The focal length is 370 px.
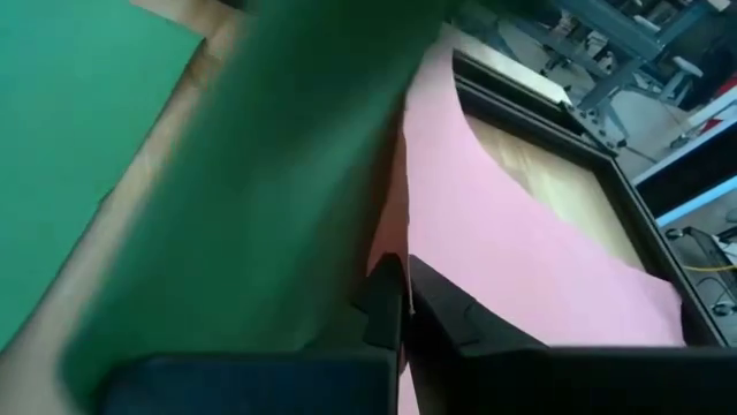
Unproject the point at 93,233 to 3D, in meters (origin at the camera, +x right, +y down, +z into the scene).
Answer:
(-0.103, 0.008, 0.140)

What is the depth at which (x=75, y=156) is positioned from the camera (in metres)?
0.15

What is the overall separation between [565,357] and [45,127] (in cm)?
20.0

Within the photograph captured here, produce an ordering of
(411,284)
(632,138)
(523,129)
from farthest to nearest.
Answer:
(632,138), (523,129), (411,284)

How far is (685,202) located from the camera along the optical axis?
3.592 ft

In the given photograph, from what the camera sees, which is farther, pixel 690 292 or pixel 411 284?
pixel 690 292

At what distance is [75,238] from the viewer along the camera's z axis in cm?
13.6

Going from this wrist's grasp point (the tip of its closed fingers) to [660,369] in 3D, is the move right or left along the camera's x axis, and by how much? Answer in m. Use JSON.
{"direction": "right", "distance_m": 0.018}

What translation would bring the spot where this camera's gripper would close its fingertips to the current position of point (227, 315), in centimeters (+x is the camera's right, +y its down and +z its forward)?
(-6.5, 2.2, 3.8)

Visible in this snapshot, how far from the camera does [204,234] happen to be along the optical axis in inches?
6.36

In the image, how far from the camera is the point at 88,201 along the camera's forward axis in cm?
14.6

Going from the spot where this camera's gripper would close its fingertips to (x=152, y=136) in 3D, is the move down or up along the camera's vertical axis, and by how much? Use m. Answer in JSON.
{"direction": "up", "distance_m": 0.054}

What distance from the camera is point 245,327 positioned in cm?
14.8

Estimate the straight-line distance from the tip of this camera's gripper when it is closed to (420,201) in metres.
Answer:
0.13

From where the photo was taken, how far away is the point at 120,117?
0.572 feet

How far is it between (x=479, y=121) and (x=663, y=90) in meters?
3.21

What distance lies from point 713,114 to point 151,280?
4162 millimetres

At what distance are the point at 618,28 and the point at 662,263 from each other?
8.256 feet

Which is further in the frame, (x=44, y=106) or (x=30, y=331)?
(x=44, y=106)

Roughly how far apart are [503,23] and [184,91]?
127.06 inches

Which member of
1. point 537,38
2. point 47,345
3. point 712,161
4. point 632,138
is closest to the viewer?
point 47,345

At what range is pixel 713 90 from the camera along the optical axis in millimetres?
2664

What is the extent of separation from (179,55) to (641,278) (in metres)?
0.37

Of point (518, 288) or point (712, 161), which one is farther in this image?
point (712, 161)

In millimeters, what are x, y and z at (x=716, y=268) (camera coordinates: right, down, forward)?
(2163, 351, 2302)

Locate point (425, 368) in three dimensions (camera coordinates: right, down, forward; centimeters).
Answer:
(1.2, 3.4, 8.0)

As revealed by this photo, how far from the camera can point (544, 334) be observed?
0.22 meters
